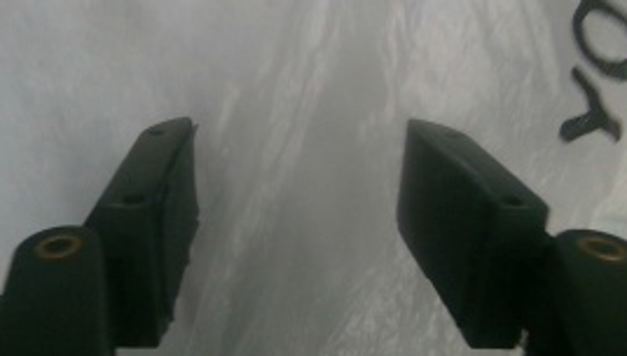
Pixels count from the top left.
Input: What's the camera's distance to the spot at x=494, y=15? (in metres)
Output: 0.171 metres
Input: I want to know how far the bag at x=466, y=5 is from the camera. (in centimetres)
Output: 16.9 centimetres
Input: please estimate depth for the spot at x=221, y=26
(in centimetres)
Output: 14.2 centimetres
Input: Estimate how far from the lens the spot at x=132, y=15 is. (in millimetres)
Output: 135 millimetres
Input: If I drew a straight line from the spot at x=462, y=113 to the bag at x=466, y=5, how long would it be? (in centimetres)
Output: 4.1 centimetres
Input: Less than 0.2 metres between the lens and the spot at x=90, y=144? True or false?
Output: True
